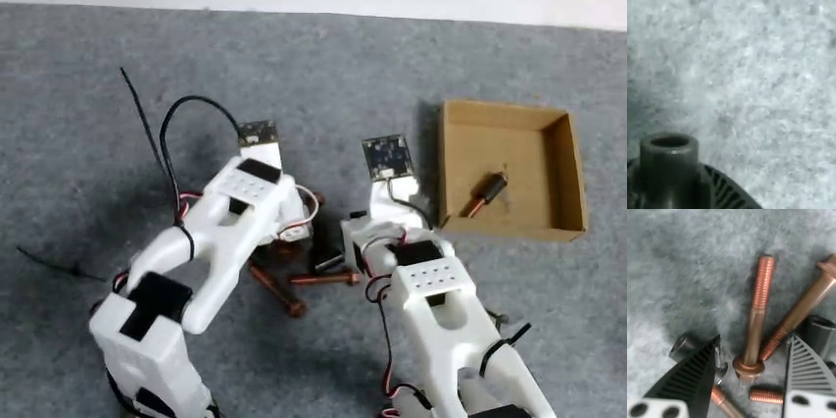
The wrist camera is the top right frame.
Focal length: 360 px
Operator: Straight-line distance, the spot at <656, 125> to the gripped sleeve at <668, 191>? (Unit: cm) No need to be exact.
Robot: 5 centimeters.
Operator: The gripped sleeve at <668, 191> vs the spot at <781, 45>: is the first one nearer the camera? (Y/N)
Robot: Y.
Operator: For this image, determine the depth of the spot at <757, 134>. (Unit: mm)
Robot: 157 millimeters.
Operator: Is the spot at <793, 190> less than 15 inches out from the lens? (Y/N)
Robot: Y.
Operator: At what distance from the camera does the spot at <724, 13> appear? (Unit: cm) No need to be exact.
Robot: 17 centimeters.
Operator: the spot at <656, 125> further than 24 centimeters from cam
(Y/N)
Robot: N.
